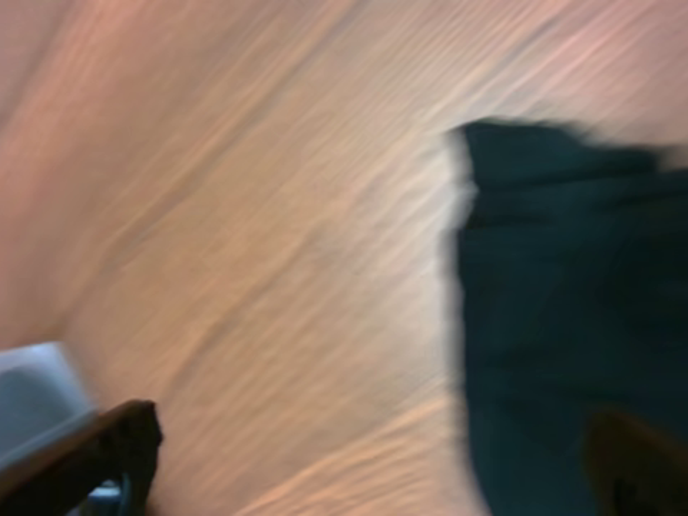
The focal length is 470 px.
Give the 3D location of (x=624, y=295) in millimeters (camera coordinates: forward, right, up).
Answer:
(225, 141, -19)

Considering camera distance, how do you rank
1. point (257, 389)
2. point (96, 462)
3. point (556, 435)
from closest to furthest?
point (96, 462)
point (556, 435)
point (257, 389)

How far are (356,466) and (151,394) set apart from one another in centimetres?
17.7

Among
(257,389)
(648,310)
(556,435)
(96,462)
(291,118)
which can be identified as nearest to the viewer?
(96,462)

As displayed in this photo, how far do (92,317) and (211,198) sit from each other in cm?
15.9

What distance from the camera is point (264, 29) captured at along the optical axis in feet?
0.964

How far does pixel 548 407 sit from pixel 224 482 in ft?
0.796

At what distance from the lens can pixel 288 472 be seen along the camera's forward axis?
0.326 metres

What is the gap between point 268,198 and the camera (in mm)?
307

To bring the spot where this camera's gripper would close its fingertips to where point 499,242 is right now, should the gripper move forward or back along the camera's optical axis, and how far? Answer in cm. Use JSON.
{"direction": "forward", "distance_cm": 15.3}

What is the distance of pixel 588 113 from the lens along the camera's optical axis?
22.3 centimetres

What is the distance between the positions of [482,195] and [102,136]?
0.950 feet

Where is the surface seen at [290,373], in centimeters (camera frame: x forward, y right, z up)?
(31.6, -3.6, -7.8)

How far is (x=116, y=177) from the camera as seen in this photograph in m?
0.363

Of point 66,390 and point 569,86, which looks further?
point 66,390

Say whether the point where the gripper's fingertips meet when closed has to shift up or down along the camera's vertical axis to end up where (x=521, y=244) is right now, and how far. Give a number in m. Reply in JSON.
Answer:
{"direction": "up", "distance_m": 0.042}

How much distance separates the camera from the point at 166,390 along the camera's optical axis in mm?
366

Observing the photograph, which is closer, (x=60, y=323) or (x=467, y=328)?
(x=467, y=328)

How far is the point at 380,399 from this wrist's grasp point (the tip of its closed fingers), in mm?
203

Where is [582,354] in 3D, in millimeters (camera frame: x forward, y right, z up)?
(236, 125, -51)

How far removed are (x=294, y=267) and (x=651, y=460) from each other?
0.249 metres

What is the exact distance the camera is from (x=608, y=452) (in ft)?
0.273

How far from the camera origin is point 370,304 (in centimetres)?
28.5

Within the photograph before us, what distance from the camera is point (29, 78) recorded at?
386 mm

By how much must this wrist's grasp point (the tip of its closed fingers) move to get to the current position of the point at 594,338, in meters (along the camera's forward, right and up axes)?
(0.138, 0.124, -0.007)

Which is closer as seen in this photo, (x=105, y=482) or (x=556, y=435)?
(x=105, y=482)

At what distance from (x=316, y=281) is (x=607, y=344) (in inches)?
6.69
